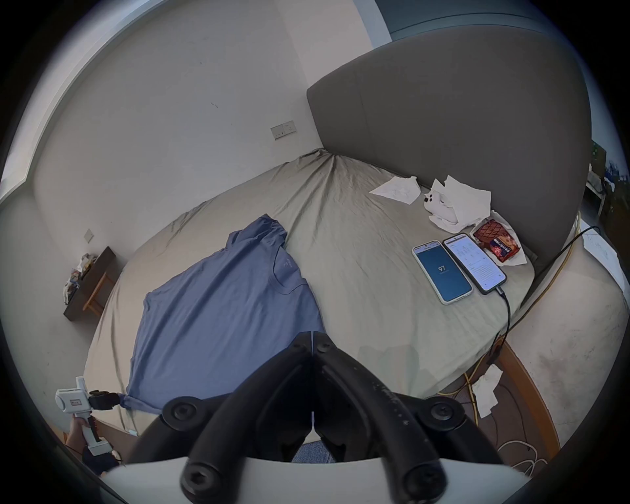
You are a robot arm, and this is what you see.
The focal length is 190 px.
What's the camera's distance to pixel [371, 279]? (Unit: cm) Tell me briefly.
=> It's roughly 36.3 cm from the lens.
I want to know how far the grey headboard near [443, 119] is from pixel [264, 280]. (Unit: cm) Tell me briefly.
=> Estimated: 61.2 cm.
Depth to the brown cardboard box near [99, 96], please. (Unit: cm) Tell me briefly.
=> This photo doesn't show any brown cardboard box.
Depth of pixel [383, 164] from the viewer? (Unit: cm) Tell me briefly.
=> Somewhere near 70.2 cm.
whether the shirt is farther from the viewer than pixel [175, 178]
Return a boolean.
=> false
